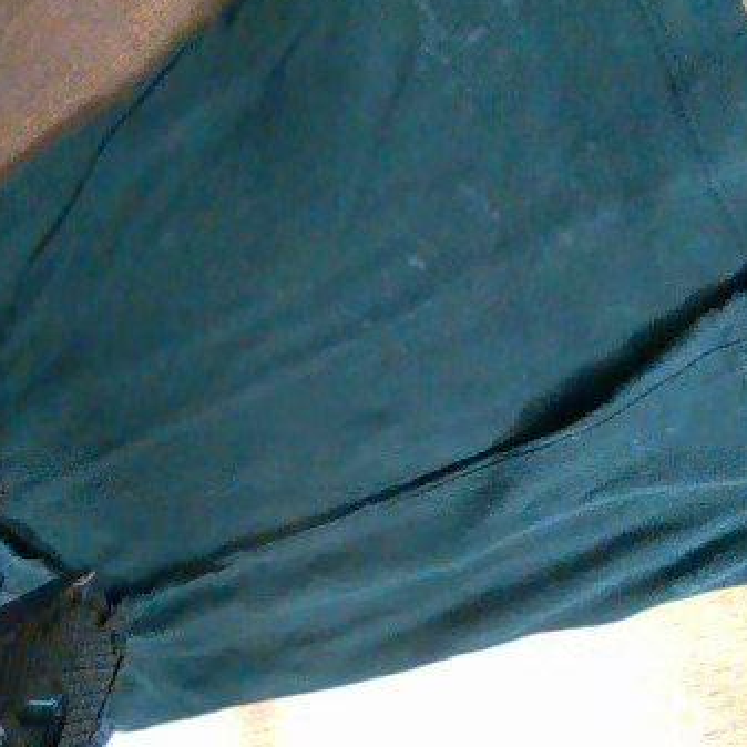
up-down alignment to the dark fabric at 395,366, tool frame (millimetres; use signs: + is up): -48
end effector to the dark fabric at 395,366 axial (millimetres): 170
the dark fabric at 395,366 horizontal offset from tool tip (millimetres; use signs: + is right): -20
